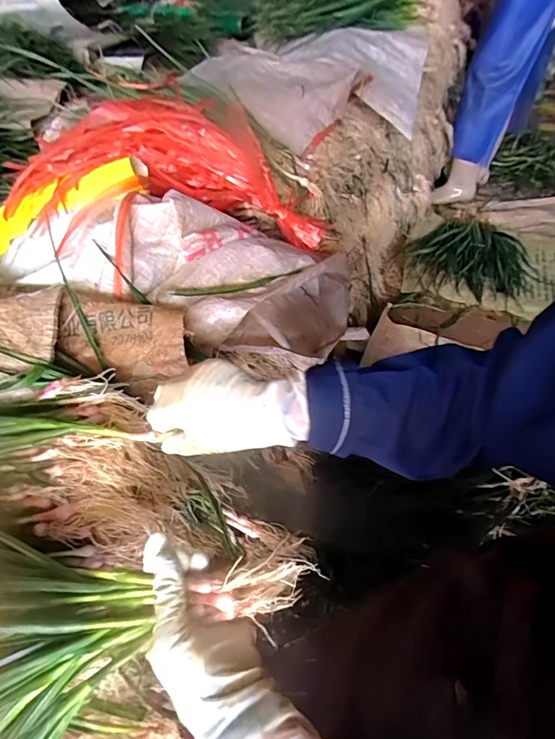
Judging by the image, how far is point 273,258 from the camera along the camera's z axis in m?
0.644

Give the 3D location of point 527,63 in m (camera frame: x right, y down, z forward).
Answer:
(1.232, -1.496, 2.111)

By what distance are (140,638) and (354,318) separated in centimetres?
109.3

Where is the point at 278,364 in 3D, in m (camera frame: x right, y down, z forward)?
(0.002, -0.005, 0.692)

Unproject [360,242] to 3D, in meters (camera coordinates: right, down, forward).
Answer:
(0.229, -0.342, 1.162)

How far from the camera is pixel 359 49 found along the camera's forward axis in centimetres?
111.3

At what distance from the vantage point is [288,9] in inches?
49.30

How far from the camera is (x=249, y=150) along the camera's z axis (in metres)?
0.718

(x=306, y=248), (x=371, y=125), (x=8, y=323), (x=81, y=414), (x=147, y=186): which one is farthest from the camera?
(x=371, y=125)

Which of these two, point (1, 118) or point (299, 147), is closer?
point (299, 147)

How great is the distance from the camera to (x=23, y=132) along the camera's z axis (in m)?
1.133

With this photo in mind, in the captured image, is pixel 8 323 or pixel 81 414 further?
pixel 8 323

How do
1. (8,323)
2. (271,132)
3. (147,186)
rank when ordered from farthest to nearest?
(271,132) → (147,186) → (8,323)

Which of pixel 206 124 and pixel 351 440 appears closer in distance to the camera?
pixel 351 440

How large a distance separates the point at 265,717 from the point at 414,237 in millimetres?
1741

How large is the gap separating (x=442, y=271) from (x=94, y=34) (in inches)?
48.03

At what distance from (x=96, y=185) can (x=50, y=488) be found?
460mm

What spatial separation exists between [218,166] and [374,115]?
58.1 cm

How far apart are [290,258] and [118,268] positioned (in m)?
0.247

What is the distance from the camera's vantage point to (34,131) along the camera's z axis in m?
1.108

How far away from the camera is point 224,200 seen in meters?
0.798

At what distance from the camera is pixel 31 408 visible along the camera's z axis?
47.4 centimetres

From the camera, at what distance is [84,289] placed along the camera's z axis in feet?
2.026
